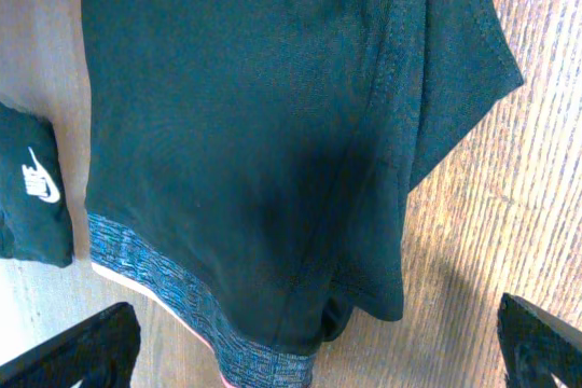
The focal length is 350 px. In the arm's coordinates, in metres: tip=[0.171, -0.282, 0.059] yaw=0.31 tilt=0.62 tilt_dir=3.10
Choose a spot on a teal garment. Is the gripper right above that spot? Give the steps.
Teal garment: pixel (283, 108)
Spot straight below the gripper: (375, 259)
Gap right in the picture ≈ -0.041 m
Gap up in the picture ≈ 0.057 m
Picture right, in the arm's axes = (cos(yaw), sin(yaw)) = (cos(0.31), sin(0.31)) = (0.952, 0.305)
Picture up, in the arm's axes = (-sin(yaw), cos(yaw)) = (-0.305, 0.952)
Move = gap right × picture right + gap up × picture up = -0.041 × (0.952, 0.305) + 0.057 × (-0.305, 0.952) = (-0.056, 0.042) m
New position = tip + move = (0.171, -0.282) + (-0.056, 0.042) = (0.115, -0.240) m
Length of the move = √((-0.056)² + 0.042²) = 0.070 m
Lined up (within 0.02 m)? 0.070 ≥ 0.02, so no
